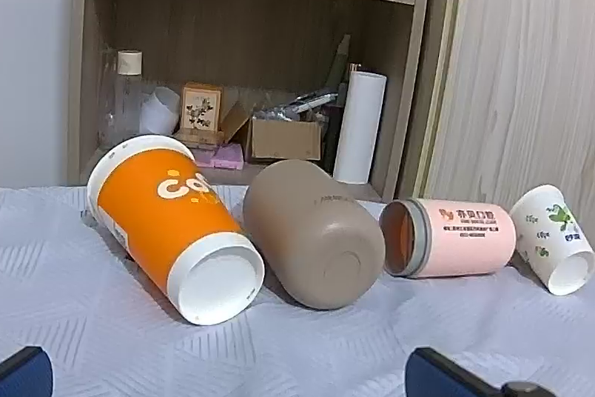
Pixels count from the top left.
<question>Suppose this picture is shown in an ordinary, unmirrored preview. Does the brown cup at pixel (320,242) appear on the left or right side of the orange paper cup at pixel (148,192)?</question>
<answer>right</answer>
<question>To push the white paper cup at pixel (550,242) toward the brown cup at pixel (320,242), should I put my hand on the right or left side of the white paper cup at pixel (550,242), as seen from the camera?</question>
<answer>right</answer>
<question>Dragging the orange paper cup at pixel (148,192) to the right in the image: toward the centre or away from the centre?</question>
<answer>toward the centre</answer>
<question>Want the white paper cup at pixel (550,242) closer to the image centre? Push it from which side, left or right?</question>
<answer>right</answer>
